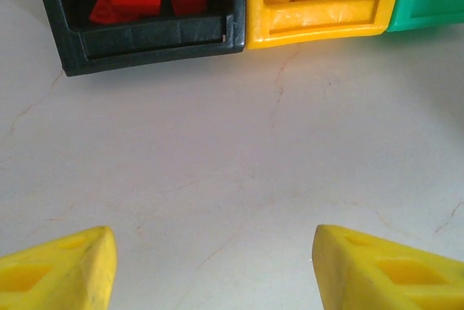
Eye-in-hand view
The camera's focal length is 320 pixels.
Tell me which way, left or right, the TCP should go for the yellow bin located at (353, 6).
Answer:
From what I can see, right.
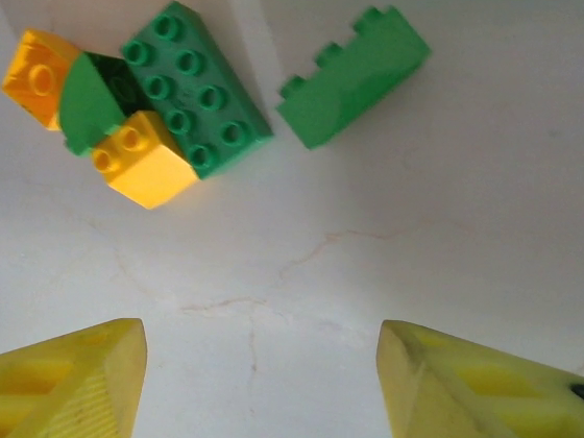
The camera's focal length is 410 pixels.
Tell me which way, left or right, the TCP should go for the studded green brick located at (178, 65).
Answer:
From what I can see, left.
